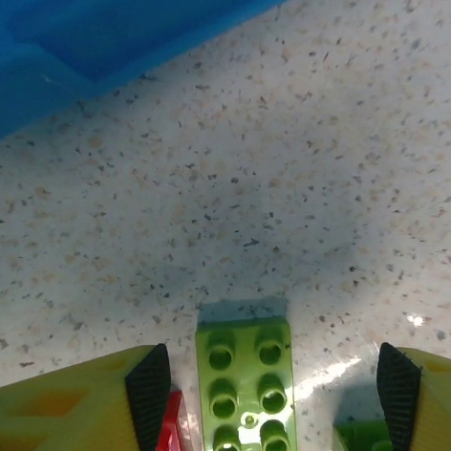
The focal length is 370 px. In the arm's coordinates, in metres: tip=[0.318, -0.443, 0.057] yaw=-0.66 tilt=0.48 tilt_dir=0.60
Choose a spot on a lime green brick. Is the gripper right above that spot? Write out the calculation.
Lime green brick: at (246, 382)
Going straight down, the gripper lands at: (260, 331)
Offset right in the picture: about -0.005 m
Offset up in the picture: about -0.016 m
Picture right, in the arm's axes = (cos(yaw), sin(yaw)) = (cos(-0.66), sin(-0.66)) = (0.790, -0.613)
Picture up, in the arm's axes = (-sin(yaw), cos(yaw)) = (0.613, 0.790)
Move = offset right * picture right + offset up * picture up = -0.005 * (0.790, -0.613) + (-0.016) * (0.613, 0.790) = (-0.014, -0.010) m
Target = tip + move = (0.318, -0.443) + (-0.014, -0.010) = (0.304, -0.453) m
Length of the move = sqrt((-0.014)^2 + (-0.010)^2) = 0.017 m
Lined up (within 0.02 m)? 0.017 < 0.02, so yes
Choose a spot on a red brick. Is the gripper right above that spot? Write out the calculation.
Red brick: at (176, 430)
Going straight down, the gripper lands at: (260, 331)
Offset right in the picture: about -0.027 m
Offset up in the picture: about -0.030 m
Picture right, in the arm's axes = (cos(yaw), sin(yaw)) = (cos(-0.66), sin(-0.66)) = (0.790, -0.613)
Picture up, in the arm's axes = (-sin(yaw), cos(yaw)) = (0.613, 0.790)
Move = offset right * picture right + offset up * picture up = -0.027 * (0.790, -0.613) + (-0.030) * (0.613, 0.790) = (-0.040, -0.007) m
Target = tip + move = (0.318, -0.443) + (-0.040, -0.007) = (0.278, -0.450) m
Length of the move = sqrt((-0.040)^2 + (-0.007)^2) = 0.041 m
Lined up (within 0.02 m)? 0.041 >= 0.02, so no
